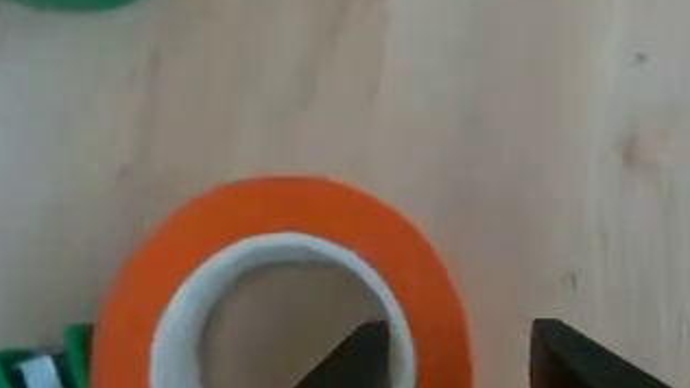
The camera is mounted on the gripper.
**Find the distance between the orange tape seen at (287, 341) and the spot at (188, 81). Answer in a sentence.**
The direct distance between the orange tape seen at (287, 341) and the spot at (188, 81) works out to 0.054 m.

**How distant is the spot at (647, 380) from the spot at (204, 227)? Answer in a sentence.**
In the real scene, the spot at (204, 227) and the spot at (647, 380) are separated by 0.074 m, point to point.

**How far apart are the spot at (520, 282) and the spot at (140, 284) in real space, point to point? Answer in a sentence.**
In the real scene, the spot at (520, 282) and the spot at (140, 284) are separated by 0.069 m, point to point.

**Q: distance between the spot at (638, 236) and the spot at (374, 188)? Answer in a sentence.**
The distance separating the spot at (638, 236) and the spot at (374, 188) is roughly 0.053 m.

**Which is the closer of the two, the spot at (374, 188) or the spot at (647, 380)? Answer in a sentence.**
When the spot at (374, 188) and the spot at (647, 380) are compared by distance to the camera, the closer is the spot at (647, 380).

